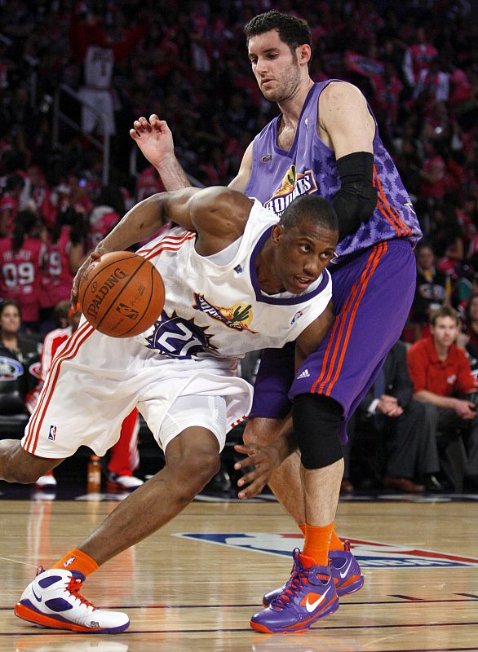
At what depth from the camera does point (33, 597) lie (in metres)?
5.95

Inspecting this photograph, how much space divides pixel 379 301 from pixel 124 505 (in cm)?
116

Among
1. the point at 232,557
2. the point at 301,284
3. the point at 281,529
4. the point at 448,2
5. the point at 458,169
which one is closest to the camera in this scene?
the point at 301,284

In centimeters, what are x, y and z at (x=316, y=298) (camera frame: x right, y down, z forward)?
(25, -9, 644)

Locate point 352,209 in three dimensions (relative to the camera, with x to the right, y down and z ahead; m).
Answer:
(0.37, -0.38, 6.53)

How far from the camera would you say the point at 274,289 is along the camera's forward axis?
248 inches

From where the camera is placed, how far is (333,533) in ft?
23.2

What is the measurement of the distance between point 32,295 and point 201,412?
11.3 m

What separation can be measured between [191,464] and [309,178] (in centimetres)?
139

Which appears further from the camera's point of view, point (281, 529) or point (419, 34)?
point (419, 34)

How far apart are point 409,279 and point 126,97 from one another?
18.7 meters

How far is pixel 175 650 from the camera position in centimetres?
539

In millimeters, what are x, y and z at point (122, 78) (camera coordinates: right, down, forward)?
(-1523, -3245, 26203)

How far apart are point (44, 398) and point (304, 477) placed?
100cm

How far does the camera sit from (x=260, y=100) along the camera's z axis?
28.7 m

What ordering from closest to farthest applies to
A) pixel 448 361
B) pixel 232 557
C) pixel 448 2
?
pixel 232 557 < pixel 448 361 < pixel 448 2

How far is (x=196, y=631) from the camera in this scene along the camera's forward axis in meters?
5.95

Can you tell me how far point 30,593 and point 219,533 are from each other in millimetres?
4886

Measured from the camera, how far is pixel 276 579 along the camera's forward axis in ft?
26.2

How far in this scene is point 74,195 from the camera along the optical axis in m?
20.4

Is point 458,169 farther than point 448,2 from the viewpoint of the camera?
No

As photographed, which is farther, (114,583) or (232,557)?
(232,557)

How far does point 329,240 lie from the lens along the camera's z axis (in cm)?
595
